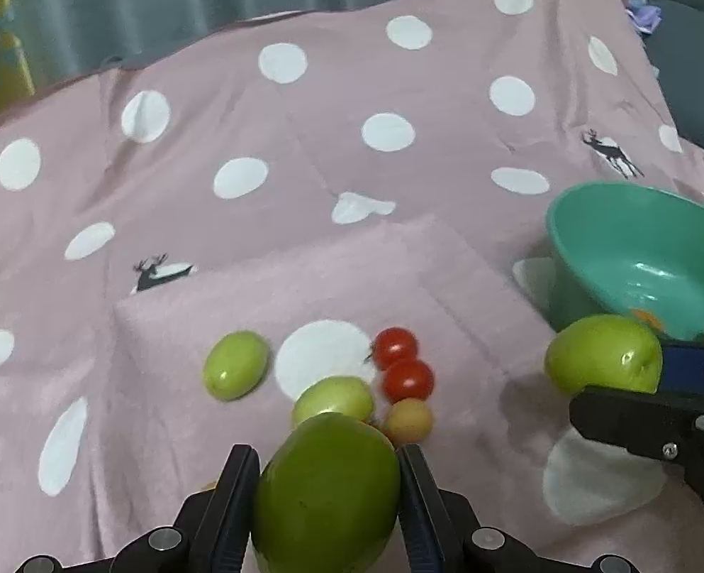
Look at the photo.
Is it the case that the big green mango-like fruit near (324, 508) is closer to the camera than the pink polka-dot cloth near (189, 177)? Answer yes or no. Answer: Yes
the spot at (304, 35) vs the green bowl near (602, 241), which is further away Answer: The spot at (304, 35)
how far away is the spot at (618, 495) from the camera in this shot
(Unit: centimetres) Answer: 16.3 centimetres
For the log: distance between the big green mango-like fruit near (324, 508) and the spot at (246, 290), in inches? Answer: 10.0 inches
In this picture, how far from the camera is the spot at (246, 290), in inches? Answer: 12.7 inches
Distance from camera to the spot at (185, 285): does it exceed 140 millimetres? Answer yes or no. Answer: Yes
